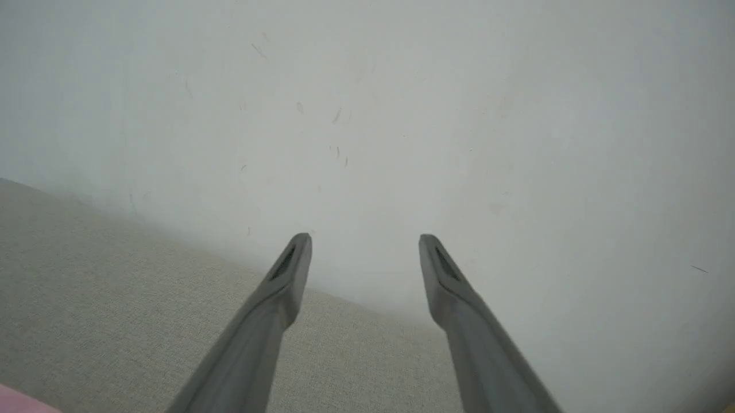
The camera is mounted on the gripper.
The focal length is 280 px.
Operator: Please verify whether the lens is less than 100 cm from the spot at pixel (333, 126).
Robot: yes
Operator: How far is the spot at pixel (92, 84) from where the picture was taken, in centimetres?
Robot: 51.0 cm
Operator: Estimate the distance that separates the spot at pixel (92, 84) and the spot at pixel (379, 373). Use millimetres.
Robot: 706 mm
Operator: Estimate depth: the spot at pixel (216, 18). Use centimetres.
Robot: 44.0 cm
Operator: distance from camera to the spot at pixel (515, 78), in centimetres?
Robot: 40.4 cm
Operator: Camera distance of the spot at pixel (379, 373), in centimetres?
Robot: 34.4 cm
